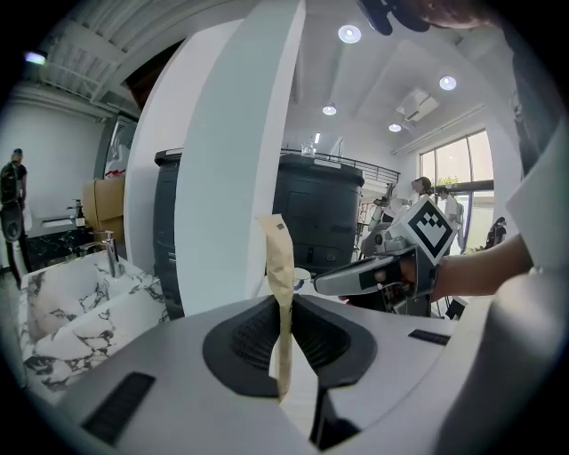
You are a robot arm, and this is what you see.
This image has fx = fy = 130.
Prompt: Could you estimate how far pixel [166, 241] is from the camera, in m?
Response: That's 0.650 m.

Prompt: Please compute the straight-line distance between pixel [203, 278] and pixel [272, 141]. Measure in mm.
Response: Roughly 403 mm.

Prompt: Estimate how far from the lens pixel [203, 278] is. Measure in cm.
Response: 30.3 cm or so.

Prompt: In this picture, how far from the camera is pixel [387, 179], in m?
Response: 5.146 m, roughly.

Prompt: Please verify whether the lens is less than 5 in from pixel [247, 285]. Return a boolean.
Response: False

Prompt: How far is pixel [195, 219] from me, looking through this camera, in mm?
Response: It's 283 mm away.

